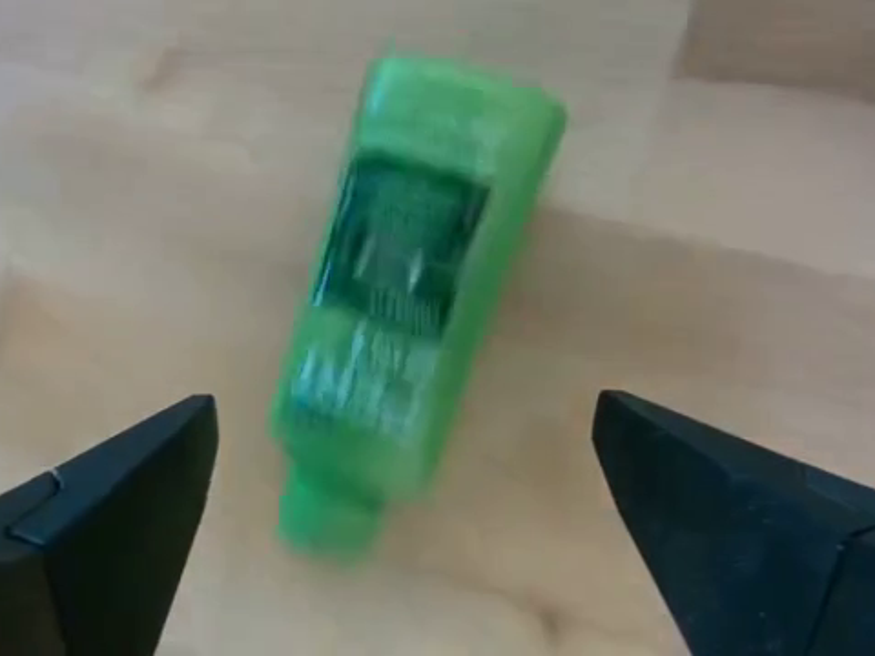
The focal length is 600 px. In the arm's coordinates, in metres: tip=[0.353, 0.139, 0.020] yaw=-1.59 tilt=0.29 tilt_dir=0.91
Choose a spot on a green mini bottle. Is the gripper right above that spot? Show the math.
Green mini bottle: pixel (458, 130)
Going straight down, the gripper lands at: (422, 424)
Error right in the image: about 0.005 m
Error up in the image: about 0.052 m
Image right, in the arm's axes = (cos(yaw), sin(yaw)) = (cos(-1.59), sin(-1.59)) = (-0.019, -1.000)
Image up, in the arm's axes = (-sin(yaw), cos(yaw)) = (1.000, -0.019)
Move = error right * image right + error up * image up = 0.005 * (-0.019, -1.000) + 0.052 * (1.000, -0.019) = (0.052, -0.006) m
Goal = tip + move = (0.353, 0.139) + (0.052, -0.006) = (0.405, 0.133) m
Distance to move = sqrt(0.052^2 + (-0.006)^2) = 0.052 m
Lined up (within 0.02 m)? 0.052 >= 0.02, so no
